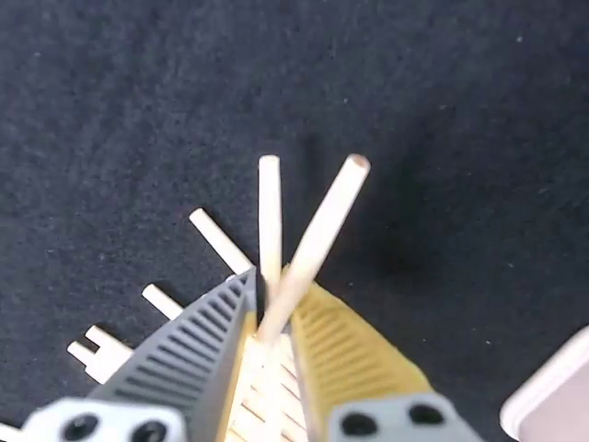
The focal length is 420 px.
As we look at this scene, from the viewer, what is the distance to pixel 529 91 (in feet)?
0.338

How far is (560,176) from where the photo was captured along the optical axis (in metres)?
0.114

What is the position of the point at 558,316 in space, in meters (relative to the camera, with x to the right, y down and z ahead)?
(0.091, 0.034, 0.140)

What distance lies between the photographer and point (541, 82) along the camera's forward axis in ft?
0.333

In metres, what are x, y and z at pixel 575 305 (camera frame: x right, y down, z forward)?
(0.094, 0.029, 0.136)

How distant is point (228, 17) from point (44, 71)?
0.049 m

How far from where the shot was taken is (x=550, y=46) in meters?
0.097

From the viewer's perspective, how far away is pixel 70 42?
0.336 feet

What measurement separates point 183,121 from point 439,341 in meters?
0.113

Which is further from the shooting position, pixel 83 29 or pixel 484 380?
pixel 484 380

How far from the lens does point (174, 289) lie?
0.142 metres

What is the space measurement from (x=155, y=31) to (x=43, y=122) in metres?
0.041

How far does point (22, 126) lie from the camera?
0.375ft

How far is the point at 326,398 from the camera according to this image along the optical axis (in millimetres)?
84

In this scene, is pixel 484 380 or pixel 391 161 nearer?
pixel 391 161

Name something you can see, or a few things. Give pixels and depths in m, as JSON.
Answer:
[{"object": "basket", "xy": [558, 386], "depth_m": 0.154}]

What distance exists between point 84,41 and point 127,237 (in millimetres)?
57
